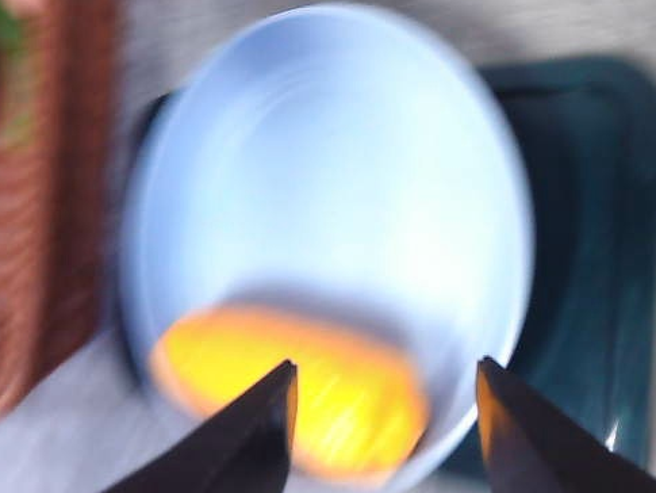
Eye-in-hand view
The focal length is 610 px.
### Are my fingertips within 30 centimetres of the brown wicker basket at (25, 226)?
Yep.

